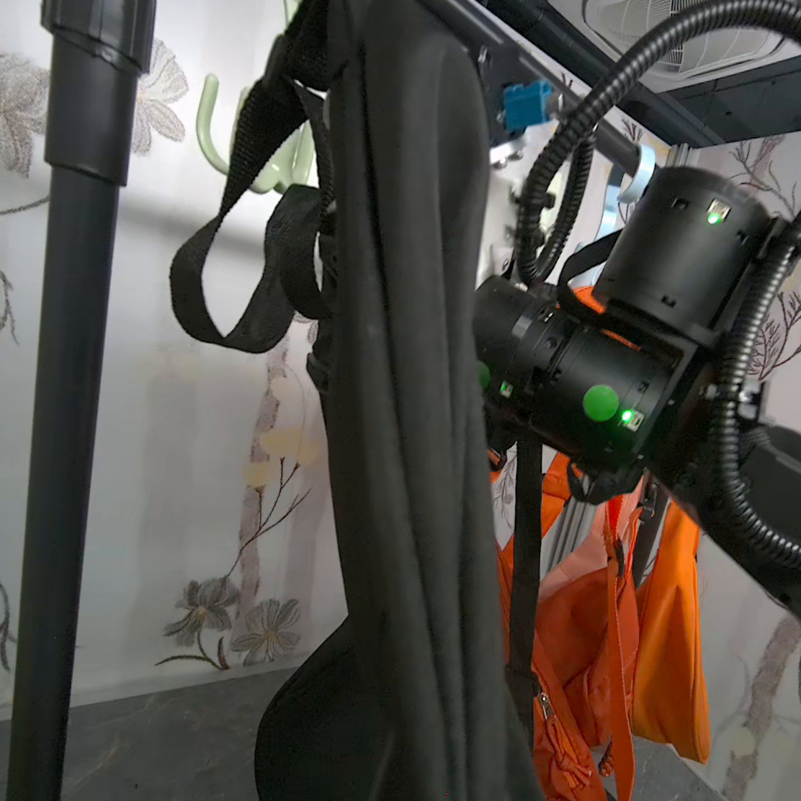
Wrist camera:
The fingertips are 17.6 inches off the floor.
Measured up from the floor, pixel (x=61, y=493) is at 15.9 inches.
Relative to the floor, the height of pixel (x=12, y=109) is 22.6 inches.
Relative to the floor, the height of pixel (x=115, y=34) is 22.5 inches.
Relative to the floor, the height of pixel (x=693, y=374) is 20.3 inches.
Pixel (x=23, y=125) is 22.2 inches above the floor.
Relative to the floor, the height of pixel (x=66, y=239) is 19.7 inches.
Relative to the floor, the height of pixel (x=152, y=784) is 0.0 inches.
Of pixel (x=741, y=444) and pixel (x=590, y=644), pixel (x=590, y=644) is lower.
